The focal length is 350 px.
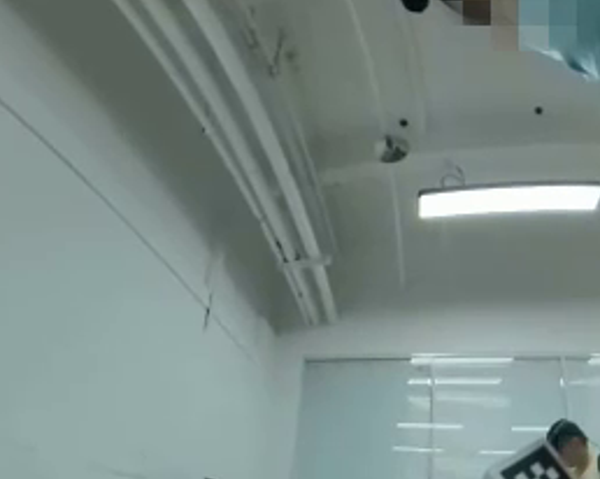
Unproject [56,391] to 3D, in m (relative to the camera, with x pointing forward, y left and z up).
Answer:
(0.895, 0.792, -0.468)

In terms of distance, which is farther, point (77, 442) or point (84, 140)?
point (84, 140)

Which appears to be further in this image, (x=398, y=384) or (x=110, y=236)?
(x=398, y=384)

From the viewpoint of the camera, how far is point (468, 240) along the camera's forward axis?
3.655 meters

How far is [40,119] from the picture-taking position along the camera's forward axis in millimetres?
1165

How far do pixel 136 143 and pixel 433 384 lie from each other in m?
2.758

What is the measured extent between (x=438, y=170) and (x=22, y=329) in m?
3.039

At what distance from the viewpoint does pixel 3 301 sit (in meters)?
0.810

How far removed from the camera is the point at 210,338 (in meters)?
2.069

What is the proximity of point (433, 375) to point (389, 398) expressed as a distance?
1.375 ft

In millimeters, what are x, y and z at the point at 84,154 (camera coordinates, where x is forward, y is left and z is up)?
(1365, 851, 420)

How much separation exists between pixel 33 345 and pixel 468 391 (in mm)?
3065

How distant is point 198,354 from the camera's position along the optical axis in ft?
6.205

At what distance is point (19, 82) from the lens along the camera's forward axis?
1.106m

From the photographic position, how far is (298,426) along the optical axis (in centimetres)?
273.4

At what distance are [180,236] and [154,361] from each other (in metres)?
0.779

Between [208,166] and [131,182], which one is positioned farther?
[208,166]

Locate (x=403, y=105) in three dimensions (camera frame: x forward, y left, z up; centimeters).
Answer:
(299.3, -81.4, 103.8)

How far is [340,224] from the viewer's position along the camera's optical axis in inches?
145.37

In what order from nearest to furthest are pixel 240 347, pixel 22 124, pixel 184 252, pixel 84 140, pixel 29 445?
pixel 29 445, pixel 22 124, pixel 84 140, pixel 184 252, pixel 240 347

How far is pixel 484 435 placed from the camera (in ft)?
8.293

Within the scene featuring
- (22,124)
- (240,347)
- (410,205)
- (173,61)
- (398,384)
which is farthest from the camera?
(410,205)

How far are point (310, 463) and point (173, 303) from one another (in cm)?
182.1
